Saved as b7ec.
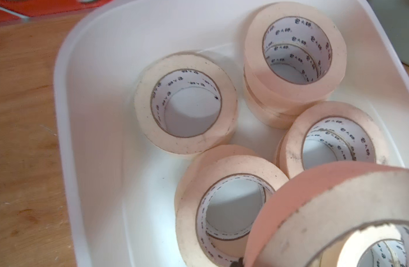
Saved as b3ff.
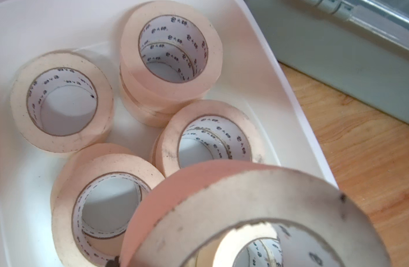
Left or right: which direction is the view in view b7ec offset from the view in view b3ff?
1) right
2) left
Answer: 2)
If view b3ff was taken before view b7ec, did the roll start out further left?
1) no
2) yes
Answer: 2)
